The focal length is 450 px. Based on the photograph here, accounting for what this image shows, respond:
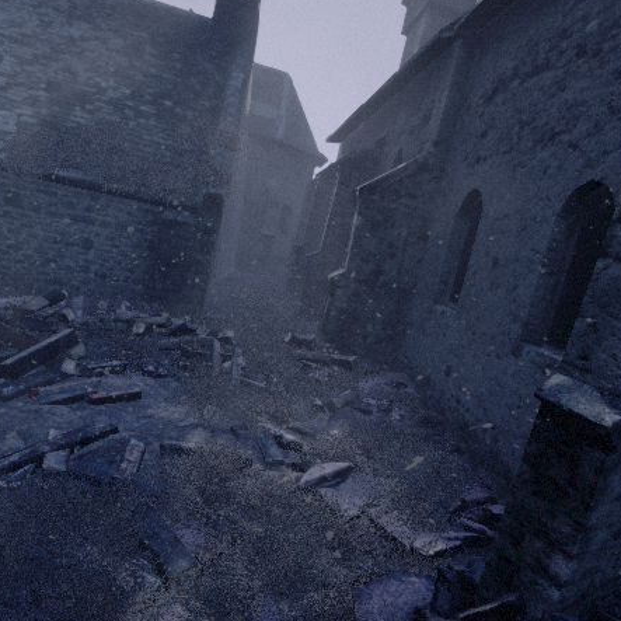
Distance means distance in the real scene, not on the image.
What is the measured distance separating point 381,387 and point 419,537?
421 cm

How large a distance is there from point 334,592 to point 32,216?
10.6 meters

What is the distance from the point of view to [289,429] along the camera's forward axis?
6.43m

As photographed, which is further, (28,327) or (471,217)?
(471,217)

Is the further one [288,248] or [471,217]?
[288,248]

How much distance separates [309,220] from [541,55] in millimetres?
11674

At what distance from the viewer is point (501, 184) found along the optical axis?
6.63m

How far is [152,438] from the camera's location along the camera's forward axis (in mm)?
5668

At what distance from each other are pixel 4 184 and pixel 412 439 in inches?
402

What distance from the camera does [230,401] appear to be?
6993 mm

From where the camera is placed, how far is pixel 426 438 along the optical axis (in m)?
6.60

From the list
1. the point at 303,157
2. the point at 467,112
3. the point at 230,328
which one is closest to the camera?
the point at 467,112

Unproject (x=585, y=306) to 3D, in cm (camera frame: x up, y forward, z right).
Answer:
(3, 313, 203)

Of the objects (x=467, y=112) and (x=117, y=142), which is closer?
(x=467, y=112)

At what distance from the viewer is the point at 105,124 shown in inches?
444

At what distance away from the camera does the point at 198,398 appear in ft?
22.7

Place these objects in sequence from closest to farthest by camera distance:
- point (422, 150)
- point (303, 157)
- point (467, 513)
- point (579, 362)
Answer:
point (579, 362)
point (467, 513)
point (422, 150)
point (303, 157)

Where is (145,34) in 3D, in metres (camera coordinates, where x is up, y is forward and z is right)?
(8.42, 14.37, -4.95)

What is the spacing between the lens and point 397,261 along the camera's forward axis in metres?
9.26

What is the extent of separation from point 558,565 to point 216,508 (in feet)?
9.53

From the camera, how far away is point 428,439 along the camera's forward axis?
6.56 m

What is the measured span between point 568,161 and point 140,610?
6.08 metres

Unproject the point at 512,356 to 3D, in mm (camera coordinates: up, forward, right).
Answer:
(-598, 5555, 2620)
